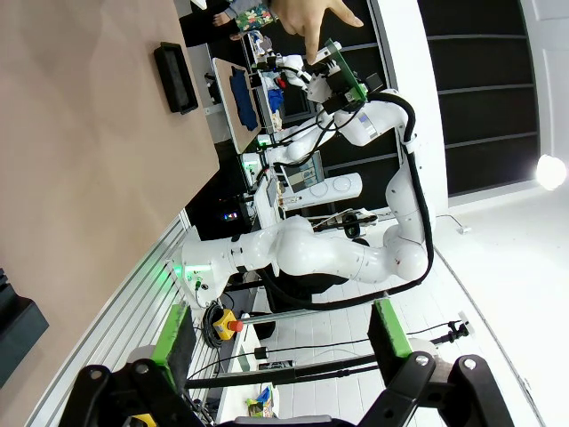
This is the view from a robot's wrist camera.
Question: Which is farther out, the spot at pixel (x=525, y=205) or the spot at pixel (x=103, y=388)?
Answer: the spot at pixel (x=525, y=205)

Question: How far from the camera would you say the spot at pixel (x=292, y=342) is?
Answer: 10.6 feet

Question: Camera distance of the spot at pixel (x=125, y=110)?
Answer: 1.7 feet

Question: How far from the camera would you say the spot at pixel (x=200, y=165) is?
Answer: 2.8 feet

